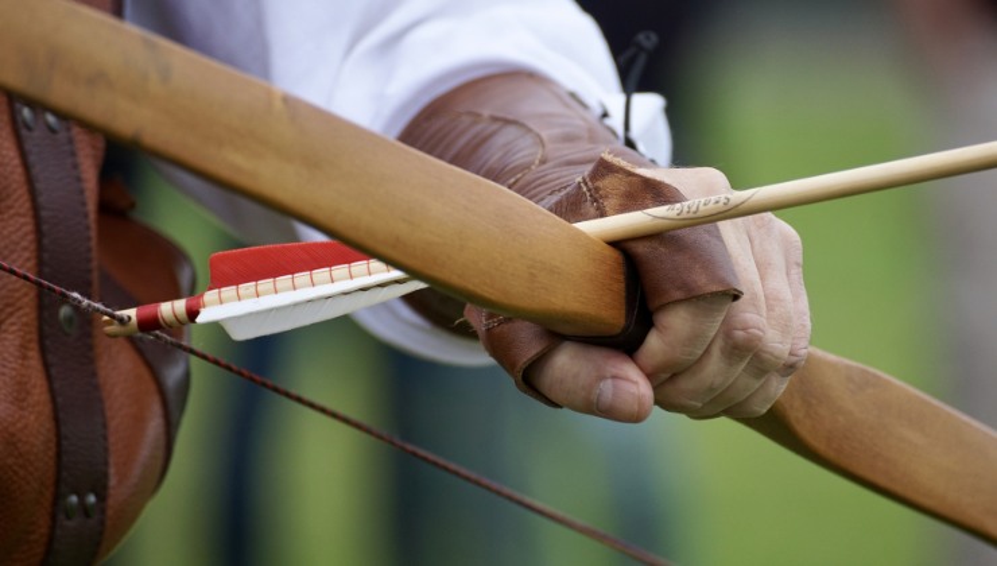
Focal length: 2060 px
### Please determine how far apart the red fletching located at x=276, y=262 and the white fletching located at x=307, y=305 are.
0.019 meters

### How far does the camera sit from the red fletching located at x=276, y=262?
0.755 meters

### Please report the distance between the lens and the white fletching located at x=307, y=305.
0.755 meters

